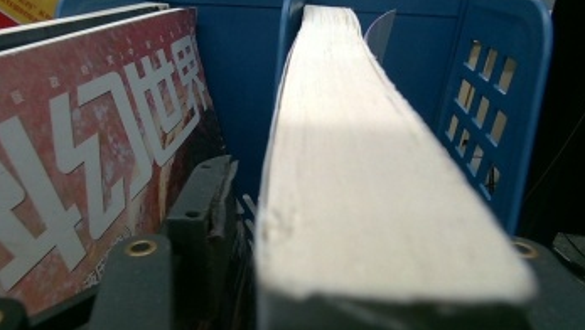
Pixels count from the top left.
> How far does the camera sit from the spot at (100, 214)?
0.104 m.
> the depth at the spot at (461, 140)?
0.180 m.
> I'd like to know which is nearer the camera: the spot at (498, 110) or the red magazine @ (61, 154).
The red magazine @ (61, 154).
